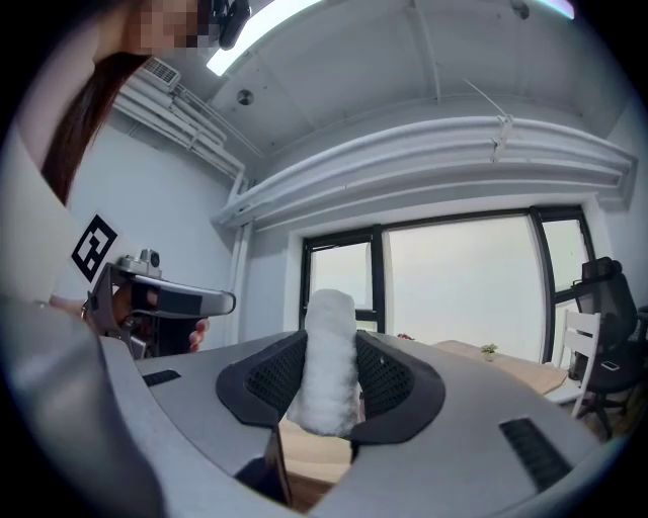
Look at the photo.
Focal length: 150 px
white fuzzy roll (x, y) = (330, 353)
